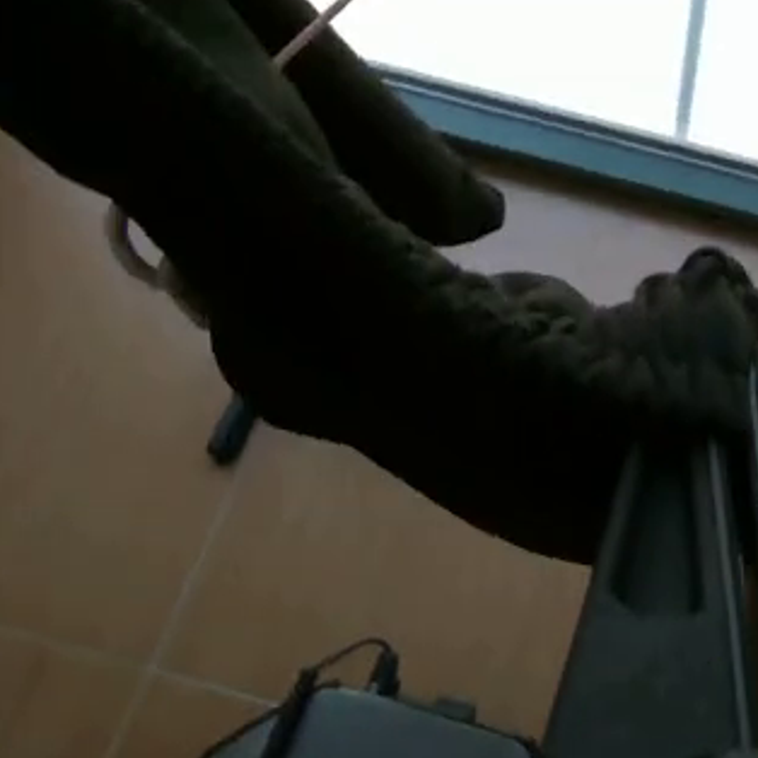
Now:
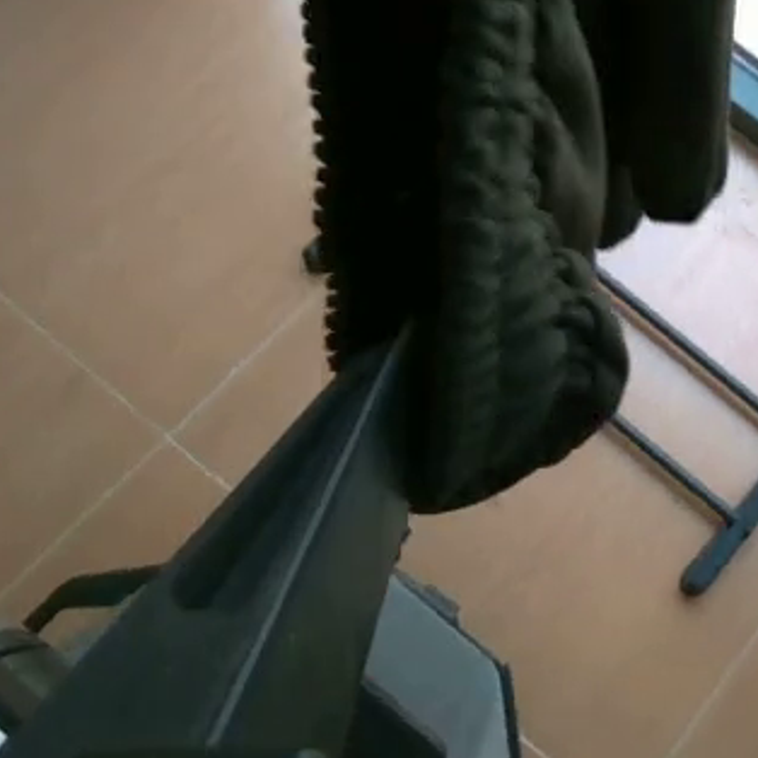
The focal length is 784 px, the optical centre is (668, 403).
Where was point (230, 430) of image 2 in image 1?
[205, 638]
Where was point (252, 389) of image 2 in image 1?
[210, 592]
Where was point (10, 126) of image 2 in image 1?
out of view
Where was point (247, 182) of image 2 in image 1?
[129, 408]
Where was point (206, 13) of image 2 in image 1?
[27, 272]
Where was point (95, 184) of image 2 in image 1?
out of view
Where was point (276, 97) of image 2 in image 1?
[124, 321]
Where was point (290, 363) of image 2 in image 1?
[236, 553]
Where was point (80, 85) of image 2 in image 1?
out of view
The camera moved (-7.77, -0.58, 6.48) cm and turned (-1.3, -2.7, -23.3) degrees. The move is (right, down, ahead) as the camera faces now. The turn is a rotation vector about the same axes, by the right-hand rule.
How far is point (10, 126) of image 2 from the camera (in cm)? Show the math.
In image 1: out of view, so can't triangulate
Depth ≈ 113.9 cm
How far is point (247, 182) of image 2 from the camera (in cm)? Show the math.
In image 1: (129, 408)
Lens distortion: too large to triangulate
Depth ≈ 118.2 cm
